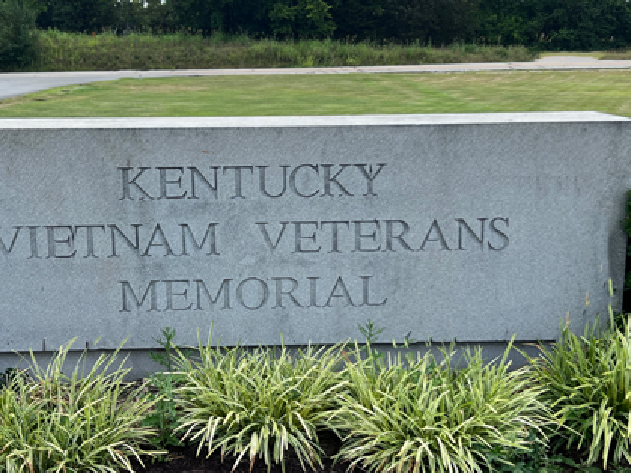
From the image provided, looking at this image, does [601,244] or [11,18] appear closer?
[601,244]

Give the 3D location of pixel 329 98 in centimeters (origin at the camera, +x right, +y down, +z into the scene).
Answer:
(28, -296, 1767)

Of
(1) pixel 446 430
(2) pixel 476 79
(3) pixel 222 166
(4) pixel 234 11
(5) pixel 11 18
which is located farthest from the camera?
(4) pixel 234 11

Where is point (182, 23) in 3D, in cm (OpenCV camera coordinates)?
(-800, -1286, 4920)

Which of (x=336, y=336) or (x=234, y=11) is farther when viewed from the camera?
(x=234, y=11)

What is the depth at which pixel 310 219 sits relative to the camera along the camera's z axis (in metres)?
4.60

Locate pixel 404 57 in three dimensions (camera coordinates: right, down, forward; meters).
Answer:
(3.95, -7.97, 37.03)

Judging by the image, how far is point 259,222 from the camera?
4.57 metres

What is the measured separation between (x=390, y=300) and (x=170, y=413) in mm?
1566

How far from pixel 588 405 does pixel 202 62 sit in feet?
109

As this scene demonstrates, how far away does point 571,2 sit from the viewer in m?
51.7

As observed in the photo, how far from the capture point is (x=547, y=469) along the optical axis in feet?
11.7

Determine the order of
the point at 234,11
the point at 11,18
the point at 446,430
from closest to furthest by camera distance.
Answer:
the point at 446,430 → the point at 11,18 → the point at 234,11

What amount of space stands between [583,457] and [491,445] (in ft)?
1.86

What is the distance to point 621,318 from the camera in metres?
4.78

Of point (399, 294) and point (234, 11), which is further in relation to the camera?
point (234, 11)

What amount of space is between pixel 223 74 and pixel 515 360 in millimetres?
24539

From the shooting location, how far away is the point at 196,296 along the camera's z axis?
4.64 meters

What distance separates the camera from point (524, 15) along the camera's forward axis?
52.4 m

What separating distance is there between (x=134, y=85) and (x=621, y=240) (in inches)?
781

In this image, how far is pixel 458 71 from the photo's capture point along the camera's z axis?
28.2 meters

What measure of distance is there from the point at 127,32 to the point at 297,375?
1971 inches

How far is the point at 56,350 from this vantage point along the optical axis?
462 cm
